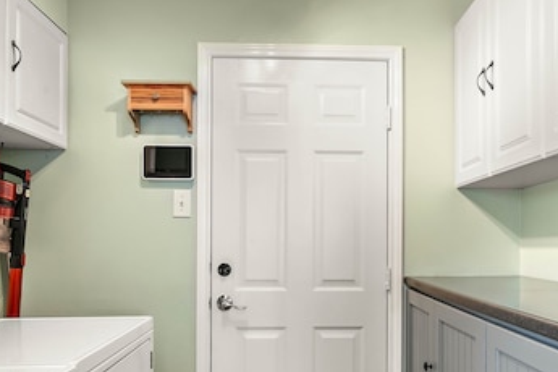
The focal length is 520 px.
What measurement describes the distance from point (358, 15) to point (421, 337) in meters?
1.46

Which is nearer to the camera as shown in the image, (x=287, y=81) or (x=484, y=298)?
(x=484, y=298)

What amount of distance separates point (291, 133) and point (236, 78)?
0.35 meters

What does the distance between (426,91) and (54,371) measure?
1900 mm

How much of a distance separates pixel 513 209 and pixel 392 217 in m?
0.59

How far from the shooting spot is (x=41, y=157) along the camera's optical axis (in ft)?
7.80

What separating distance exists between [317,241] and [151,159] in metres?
0.82

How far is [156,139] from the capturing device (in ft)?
7.79

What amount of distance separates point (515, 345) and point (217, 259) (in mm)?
1419

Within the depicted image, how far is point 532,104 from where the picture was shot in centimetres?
167

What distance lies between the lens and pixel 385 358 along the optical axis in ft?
7.47

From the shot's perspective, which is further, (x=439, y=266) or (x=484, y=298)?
(x=439, y=266)

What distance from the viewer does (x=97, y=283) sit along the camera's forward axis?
2.33 metres

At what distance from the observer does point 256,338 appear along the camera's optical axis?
2.30 m

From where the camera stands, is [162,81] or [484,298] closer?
[484,298]

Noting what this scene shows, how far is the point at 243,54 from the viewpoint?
2.40 meters

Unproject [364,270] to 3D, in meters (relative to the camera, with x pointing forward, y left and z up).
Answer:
(2.32, -0.39, -0.39)

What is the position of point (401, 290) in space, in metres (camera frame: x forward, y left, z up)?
(2.29, -0.56, -0.48)

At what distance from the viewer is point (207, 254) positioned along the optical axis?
232cm

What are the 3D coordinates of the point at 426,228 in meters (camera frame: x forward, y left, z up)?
(2.35, -0.68, -0.20)

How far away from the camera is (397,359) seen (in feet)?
7.41
